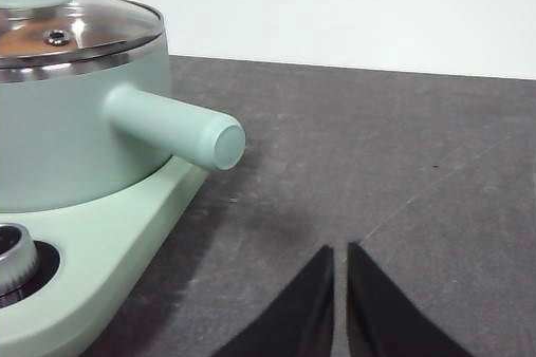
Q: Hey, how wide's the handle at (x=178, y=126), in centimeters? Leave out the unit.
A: 2.8
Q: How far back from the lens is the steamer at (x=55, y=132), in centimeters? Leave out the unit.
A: 26.5
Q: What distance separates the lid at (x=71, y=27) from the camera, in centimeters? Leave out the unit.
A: 27.5
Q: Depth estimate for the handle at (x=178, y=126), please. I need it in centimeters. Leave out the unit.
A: 25.2
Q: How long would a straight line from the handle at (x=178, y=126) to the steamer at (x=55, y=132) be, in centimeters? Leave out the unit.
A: 7.4
